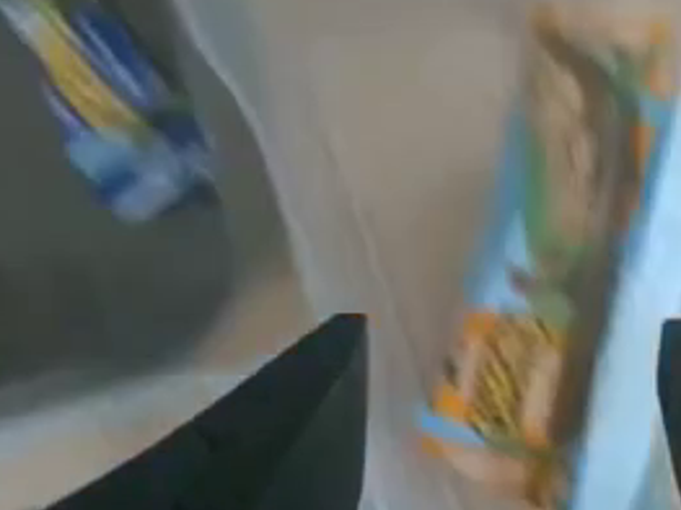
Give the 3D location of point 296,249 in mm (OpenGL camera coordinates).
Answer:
(-12, 2, -238)

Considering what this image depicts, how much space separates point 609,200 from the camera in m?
0.20

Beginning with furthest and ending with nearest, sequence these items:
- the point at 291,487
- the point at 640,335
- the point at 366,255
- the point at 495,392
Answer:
the point at 366,255 → the point at 495,392 → the point at 640,335 → the point at 291,487

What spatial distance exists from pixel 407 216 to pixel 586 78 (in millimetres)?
61

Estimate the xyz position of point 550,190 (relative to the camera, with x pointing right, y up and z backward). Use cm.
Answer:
(5.3, 1.6, -20.5)

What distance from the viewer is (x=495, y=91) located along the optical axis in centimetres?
22.6

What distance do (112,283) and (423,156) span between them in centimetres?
9.5

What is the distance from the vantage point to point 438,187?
0.23m

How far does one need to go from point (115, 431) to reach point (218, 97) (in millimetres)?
100

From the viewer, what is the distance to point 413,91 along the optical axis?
23.0 cm

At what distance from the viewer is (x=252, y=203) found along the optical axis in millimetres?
238

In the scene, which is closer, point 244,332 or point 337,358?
point 337,358

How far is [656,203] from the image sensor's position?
0.603ft

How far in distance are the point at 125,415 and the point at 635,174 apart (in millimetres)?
158

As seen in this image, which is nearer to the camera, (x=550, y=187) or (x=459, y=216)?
(x=550, y=187)

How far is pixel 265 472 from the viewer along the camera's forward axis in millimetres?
67

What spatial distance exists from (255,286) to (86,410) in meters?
0.06

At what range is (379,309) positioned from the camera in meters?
0.23

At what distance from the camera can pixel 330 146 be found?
0.770 ft

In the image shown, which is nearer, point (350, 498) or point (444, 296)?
point (350, 498)

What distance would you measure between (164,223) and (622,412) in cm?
13.3

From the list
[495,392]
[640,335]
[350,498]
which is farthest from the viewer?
[495,392]

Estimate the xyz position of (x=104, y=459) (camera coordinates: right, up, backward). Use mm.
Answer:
(-67, -59, -252)
